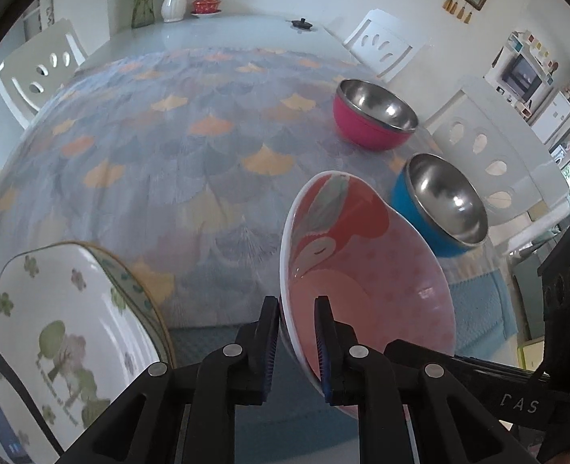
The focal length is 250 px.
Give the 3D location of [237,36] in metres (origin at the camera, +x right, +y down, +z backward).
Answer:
(-0.134, -0.524, -0.502)

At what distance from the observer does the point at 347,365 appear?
74mm

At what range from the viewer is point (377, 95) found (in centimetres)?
30.8

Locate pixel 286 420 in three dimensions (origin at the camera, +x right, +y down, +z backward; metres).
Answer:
(-0.001, 0.143, -0.149)

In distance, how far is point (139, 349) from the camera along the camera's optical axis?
11.8 cm

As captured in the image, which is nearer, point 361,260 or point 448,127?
point 361,260

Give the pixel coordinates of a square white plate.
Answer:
(57, 333)

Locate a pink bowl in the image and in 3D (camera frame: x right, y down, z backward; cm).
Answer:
[364,269], at (6.0, 2.8, -17.9)

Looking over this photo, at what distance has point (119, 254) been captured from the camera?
184 mm

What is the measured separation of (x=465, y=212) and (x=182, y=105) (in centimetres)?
39.3

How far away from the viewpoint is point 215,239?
0.685 ft

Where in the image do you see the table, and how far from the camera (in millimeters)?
[178,152], 251 millimeters

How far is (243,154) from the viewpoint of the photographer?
26.4 centimetres

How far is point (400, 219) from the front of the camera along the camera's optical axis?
0.157 metres

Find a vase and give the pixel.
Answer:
(174, 3)

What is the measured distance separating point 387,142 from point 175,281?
278 mm

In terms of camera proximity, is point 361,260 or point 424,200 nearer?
point 361,260

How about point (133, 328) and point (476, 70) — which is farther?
point (476, 70)

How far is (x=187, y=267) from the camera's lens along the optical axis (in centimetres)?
19.2

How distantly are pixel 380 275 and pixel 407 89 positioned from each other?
0.570 meters

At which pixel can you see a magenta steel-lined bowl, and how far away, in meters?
(372,120), 0.252 meters

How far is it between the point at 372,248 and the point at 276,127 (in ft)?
0.681

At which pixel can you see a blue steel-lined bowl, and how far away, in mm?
[439,212], 255 mm
